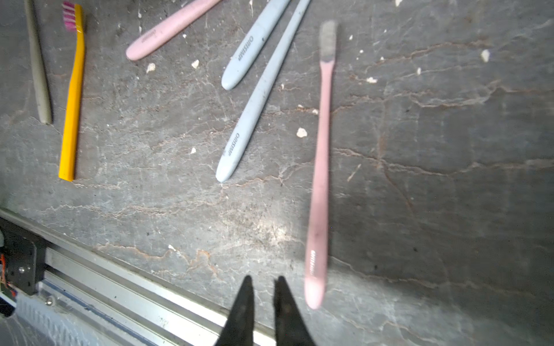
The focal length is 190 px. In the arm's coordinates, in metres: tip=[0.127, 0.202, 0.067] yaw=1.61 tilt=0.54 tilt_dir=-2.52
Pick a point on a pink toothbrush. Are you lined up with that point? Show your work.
Pink toothbrush: pixel (316, 244)
Where the gripper would land: (268, 283)
Offset right in the image ≈ 0.018 m
Offset up in the image ≈ -0.001 m
Image right, in the arm's axes = (cos(yaw), sin(yaw)) = (cos(1.61), sin(1.61)) = (-0.039, 0.999)
Image up, in the arm's axes = (-sin(yaw), cos(yaw)) = (-0.999, -0.039)
Move = offset right × image right + offset up × image up = 0.018 × (-0.039, 0.999) + (-0.001) × (-0.999, -0.039) = (0.000, 0.018) m
Goal = tip + move = (0.127, 0.202) + (0.000, 0.018) = (0.127, 0.220) m
Length of the move = √(0.000² + 0.018²) = 0.018 m
Lined up (within 0.02 m)? 0.018 < 0.02, so yes
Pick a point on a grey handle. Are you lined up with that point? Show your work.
Grey handle: pixel (37, 66)
Where the gripper would land: (268, 283)
Offset right in the image ≈ -0.311 m
Offset up in the image ≈ 0.165 m
Image right, in the arm's axes = (cos(yaw), sin(yaw)) = (cos(1.61), sin(1.61)) = (-0.039, 0.999)
Image up, in the arm's axes = (-sin(yaw), cos(yaw)) = (-0.999, -0.039)
Move = offset right × image right + offset up × image up = -0.311 × (-0.039, 0.999) + 0.165 × (-0.999, -0.039) = (-0.153, -0.317) m
Goal = tip + move = (0.127, 0.202) + (-0.153, -0.317) = (-0.026, -0.115) m
Length of the move = √((-0.153)² + (-0.317)²) = 0.352 m
Lined up (within 0.02 m)? 0.352 ≥ 0.02, so no
